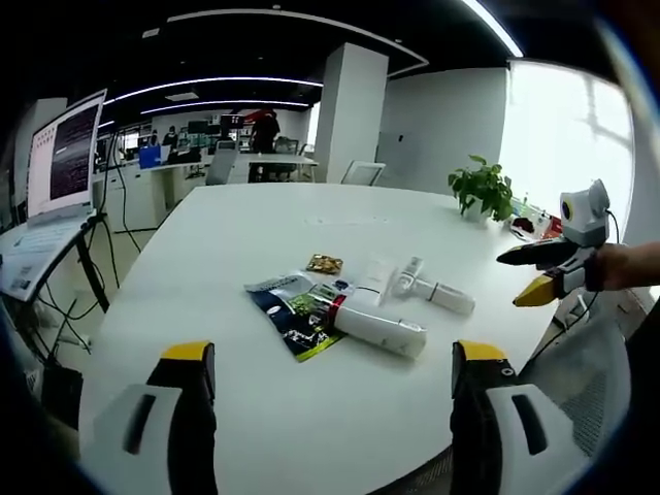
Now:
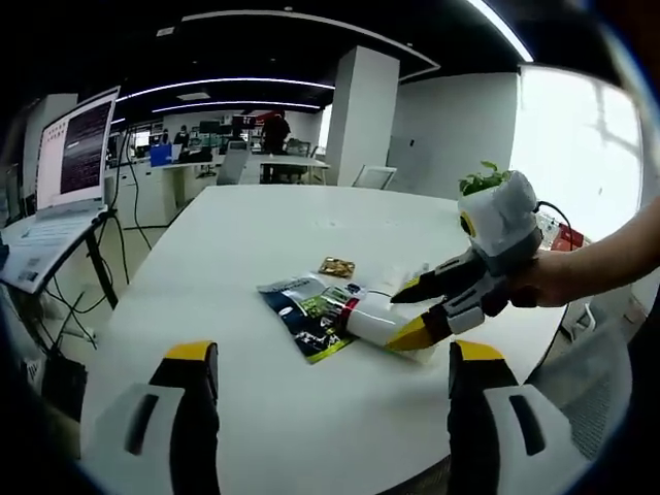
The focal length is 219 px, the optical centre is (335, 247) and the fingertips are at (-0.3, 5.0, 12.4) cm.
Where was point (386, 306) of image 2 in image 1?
[374, 302]
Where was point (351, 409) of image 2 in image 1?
[343, 408]
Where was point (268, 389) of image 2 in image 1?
[259, 388]
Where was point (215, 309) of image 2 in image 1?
[204, 310]
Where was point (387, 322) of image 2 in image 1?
[375, 318]
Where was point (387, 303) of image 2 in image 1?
[375, 299]
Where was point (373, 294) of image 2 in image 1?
[362, 290]
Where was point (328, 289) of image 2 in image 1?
[315, 286]
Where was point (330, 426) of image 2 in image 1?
[322, 424]
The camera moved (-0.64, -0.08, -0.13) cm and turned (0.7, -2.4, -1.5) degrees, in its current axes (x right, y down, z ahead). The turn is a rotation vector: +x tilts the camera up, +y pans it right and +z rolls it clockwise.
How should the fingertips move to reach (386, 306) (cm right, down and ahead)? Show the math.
Match in image 1: (374, 302)
Lens distortion: small
With the camera's turn undone = (374, 302) rotated by (-0.7, 2.4, 1.5) degrees = (382, 306)
Disparity in x = 382 - 386 = -4 px, too small to triangulate
Depth by eye ≈ 29.8 cm
Right of the camera ≈ 7.3 cm
Down from the camera ≈ 8.5 cm
From the fingertips = (right, down, depth) - fingertips = (7.3, 8.5, 29.8) - (-0.3, 5.0, 12.4) = (7.6, 3.5, 17.4) cm
If I closed now, would that point be between the fingertips? no
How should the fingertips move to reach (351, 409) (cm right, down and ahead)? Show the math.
Match in image 1: (343, 408)
Lens distortion: too large to triangulate
Depth by eye ≈ 18.0 cm
Right of the camera ≈ 1.7 cm
Down from the camera ≈ 16.9 cm
From the fingertips = (right, down, depth) - fingertips = (1.7, 16.9, 18.0) - (-0.3, 5.0, 12.4) = (2.0, 11.9, 5.6) cm
If I closed now, would that point be between the fingertips? no
